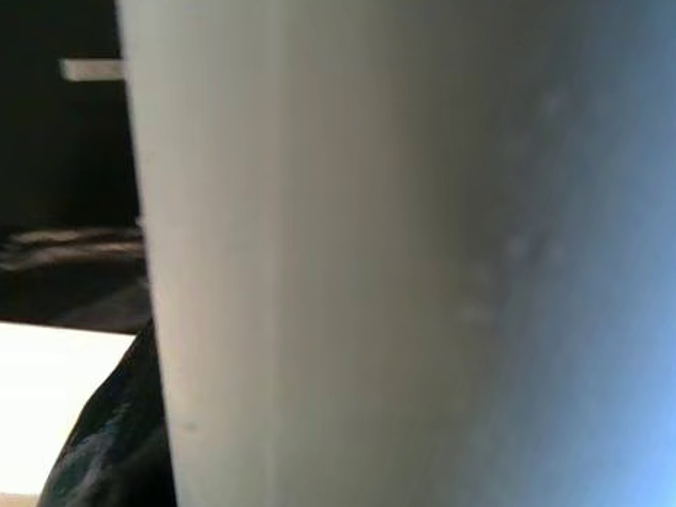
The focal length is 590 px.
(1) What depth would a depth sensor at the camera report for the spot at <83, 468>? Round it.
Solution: Around 6cm
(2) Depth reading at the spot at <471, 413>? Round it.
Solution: Around 6cm
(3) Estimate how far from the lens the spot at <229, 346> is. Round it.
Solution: Around 6cm
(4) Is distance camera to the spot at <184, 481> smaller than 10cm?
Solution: Yes
